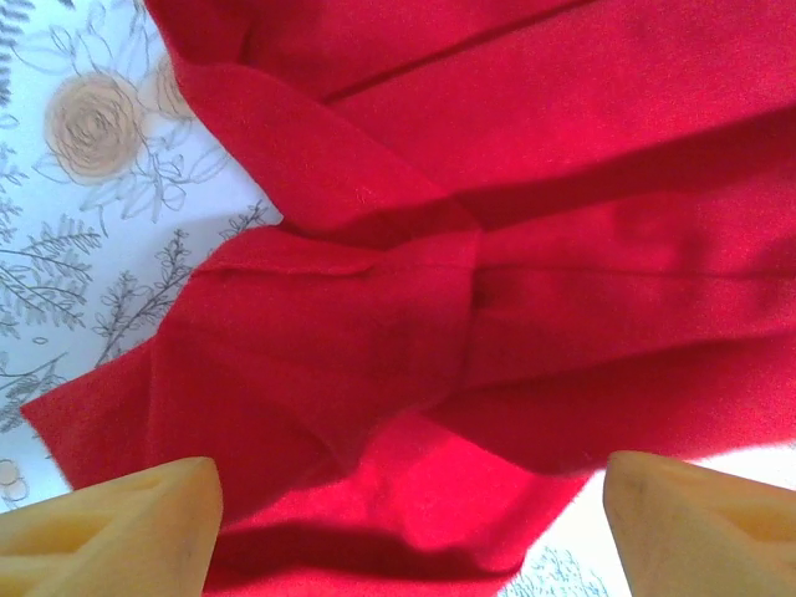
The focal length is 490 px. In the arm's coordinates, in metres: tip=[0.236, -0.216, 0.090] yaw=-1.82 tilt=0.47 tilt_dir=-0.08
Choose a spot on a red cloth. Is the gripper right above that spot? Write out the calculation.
Red cloth: at (399, 382)
Spot straight below the gripper: (425, 414)
Error right in the picture ≈ -0.006 m
Error up in the picture ≈ 0.012 m
Picture right, in the arm's axes = (cos(yaw), sin(yaw)) = (cos(-1.82), sin(-1.82)) = (-0.247, -0.969)
Picture up, in the arm's axes = (-sin(yaw), cos(yaw)) = (0.969, -0.247)
Move = error right · picture right + error up · picture up = -0.006 · (-0.247, -0.969) + 0.012 · (0.969, -0.247) = (0.013, 0.003) m
Target = tip + move = (0.236, -0.216) + (0.013, 0.003) = (0.249, -0.213) m
Length of the move = √(0.013² + 0.003²) = 0.013 m
Lined up (within 0.02 m)? 0.013 < 0.02, so yes
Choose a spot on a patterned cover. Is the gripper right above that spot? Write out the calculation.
Patterned cover: at (120, 189)
Spot straight below the gripper: (425, 414)
Error right in the picture ≈ -0.113 m
Error up in the picture ≈ 0.079 m
Picture right, in the arm's axes = (cos(yaw), sin(yaw)) = (cos(-1.82), sin(-1.82)) = (-0.247, -0.969)
Picture up, in the arm's axes = (-sin(yaw), cos(yaw)) = (0.969, -0.247)
Move = error right · picture right + error up · picture up = -0.113 · (-0.247, -0.969) + 0.079 · (0.969, -0.247) = (0.104, 0.090) m
Target = tip + move = (0.236, -0.216) + (0.104, 0.090) = (0.340, -0.126) m
Length of the move = √(0.104² + 0.090²) = 0.138 m
Lined up (within 0.02 m)? 0.138 ≥ 0.02, so no
